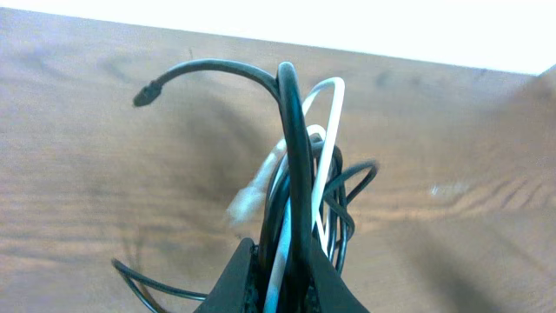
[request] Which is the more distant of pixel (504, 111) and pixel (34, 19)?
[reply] pixel (504, 111)
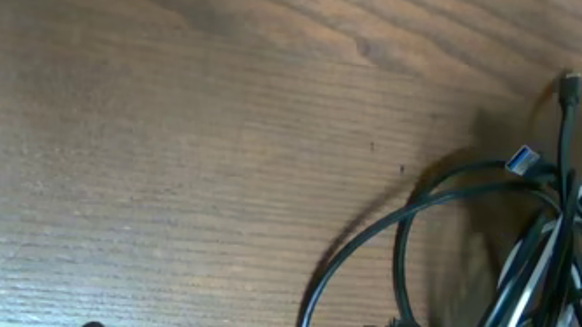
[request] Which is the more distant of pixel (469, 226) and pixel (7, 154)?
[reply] pixel (469, 226)
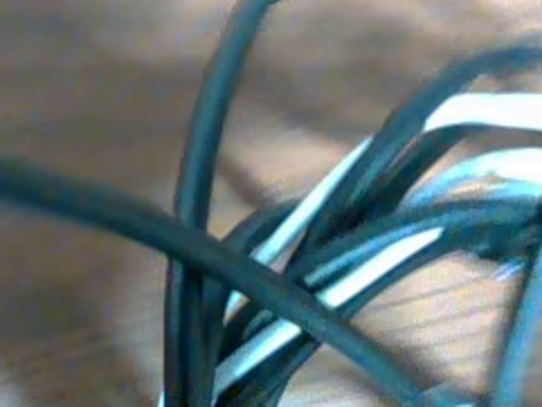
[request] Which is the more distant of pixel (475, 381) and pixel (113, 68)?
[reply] pixel (475, 381)
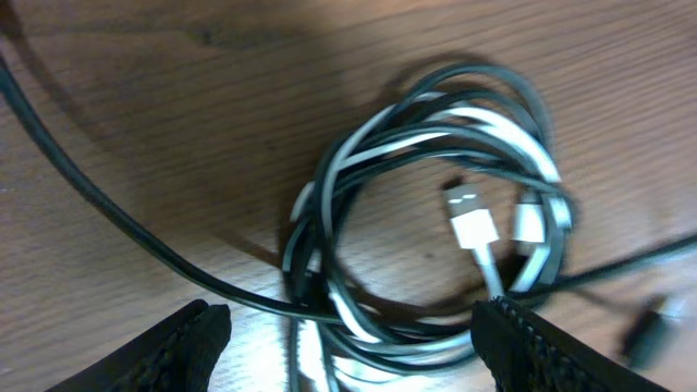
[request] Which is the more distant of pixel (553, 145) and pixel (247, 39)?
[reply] pixel (553, 145)
